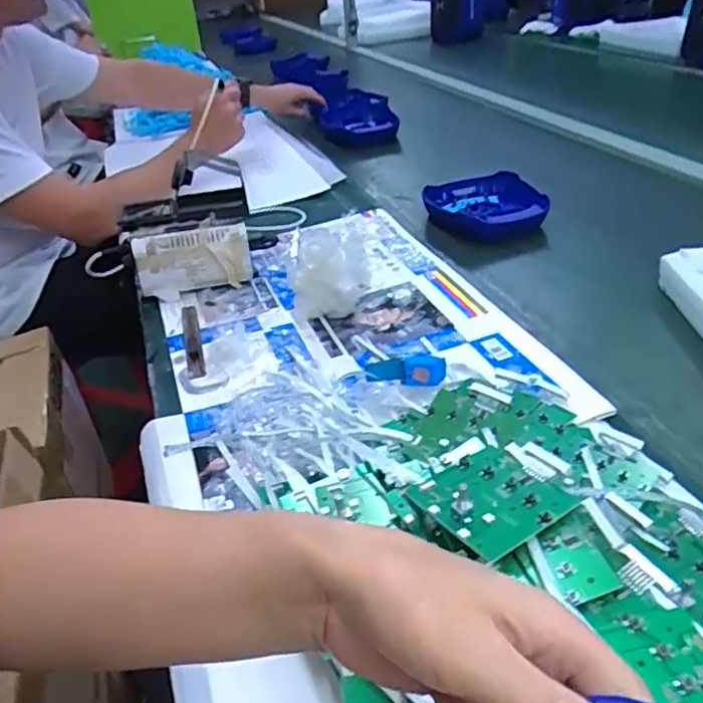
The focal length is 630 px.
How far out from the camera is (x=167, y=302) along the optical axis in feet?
2.79

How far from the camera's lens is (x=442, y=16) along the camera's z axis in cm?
218.4

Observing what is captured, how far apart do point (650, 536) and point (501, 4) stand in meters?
2.66

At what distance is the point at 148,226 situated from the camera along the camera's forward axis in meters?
0.81

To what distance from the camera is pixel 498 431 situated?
0.50 m

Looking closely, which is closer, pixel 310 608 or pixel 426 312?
pixel 310 608

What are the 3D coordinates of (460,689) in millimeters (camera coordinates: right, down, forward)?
(32, 100, 186)

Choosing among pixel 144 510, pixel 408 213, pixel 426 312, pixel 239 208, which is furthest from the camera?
pixel 408 213

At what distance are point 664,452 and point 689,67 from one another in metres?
1.64

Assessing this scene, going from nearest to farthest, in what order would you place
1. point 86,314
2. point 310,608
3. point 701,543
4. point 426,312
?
point 310,608 → point 701,543 → point 426,312 → point 86,314

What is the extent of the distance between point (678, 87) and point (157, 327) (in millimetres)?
1724

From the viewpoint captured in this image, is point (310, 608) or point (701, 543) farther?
point (701, 543)

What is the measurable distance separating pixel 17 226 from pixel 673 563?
3.734ft

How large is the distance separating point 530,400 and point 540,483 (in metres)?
0.16

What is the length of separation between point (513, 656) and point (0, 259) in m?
1.20

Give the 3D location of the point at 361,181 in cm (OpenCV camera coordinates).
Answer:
(2.0, -35.8, 131.8)

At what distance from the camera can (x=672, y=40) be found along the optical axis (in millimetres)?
2002

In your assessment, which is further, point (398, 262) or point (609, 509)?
point (398, 262)

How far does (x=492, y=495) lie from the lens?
1.300 feet

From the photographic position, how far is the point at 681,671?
1.039 ft

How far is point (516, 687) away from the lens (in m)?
0.18

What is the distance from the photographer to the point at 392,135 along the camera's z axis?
1335 mm

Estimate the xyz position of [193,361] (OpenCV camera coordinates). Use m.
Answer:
(-0.177, 0.011, 0.703)
